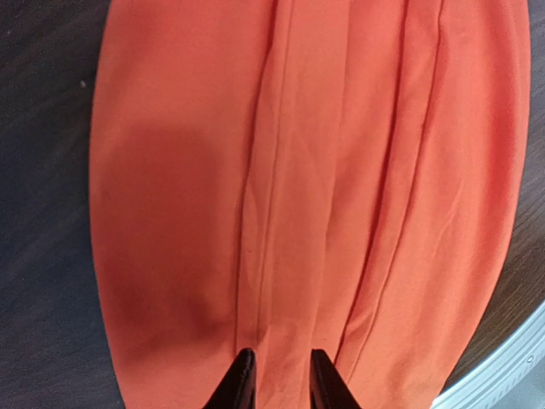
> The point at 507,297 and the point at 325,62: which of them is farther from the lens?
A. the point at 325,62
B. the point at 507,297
B
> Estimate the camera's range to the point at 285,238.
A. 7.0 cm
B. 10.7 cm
B
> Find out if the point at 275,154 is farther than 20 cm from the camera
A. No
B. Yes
A
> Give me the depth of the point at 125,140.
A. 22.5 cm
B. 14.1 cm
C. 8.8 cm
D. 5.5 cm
C
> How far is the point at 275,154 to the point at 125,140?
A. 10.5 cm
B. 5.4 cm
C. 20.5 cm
B
